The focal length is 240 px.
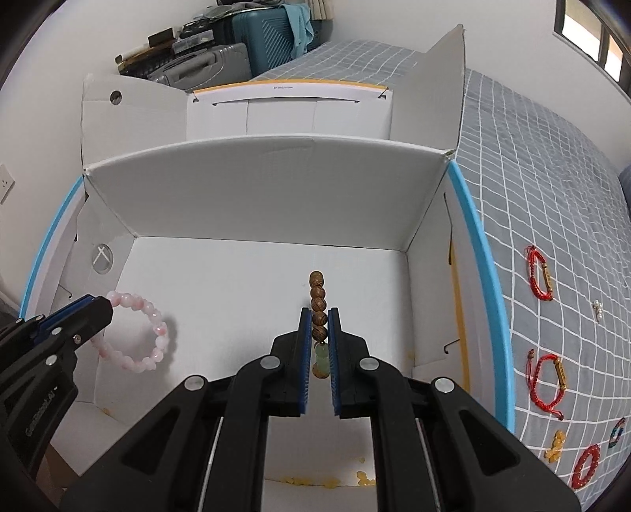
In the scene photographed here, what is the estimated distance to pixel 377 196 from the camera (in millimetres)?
176

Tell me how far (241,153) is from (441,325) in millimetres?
176

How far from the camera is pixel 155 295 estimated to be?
206mm

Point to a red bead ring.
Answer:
(587,464)

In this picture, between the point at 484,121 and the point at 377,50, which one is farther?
the point at 377,50

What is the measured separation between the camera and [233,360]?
18.0 cm

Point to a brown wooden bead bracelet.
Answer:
[317,303]

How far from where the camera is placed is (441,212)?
0.151 m

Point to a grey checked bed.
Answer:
[552,189]

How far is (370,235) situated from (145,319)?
24.0cm

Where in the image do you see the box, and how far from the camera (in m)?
(256, 189), 0.178 m

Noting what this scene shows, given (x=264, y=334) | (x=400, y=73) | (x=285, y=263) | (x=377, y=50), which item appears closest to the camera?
(x=264, y=334)

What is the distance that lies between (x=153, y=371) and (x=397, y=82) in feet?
2.778

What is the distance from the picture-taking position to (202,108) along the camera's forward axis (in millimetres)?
318

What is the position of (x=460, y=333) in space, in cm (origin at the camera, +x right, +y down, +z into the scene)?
(7.6, 4.3, 11.3)

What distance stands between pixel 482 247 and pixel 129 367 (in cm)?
22.1

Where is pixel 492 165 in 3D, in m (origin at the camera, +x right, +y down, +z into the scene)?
(0.319, -0.170, 0.349)

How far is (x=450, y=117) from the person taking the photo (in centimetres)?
13.5

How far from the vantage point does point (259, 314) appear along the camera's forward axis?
0.201m

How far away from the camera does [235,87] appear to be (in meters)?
0.305

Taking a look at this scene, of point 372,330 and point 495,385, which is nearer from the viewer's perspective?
point 495,385
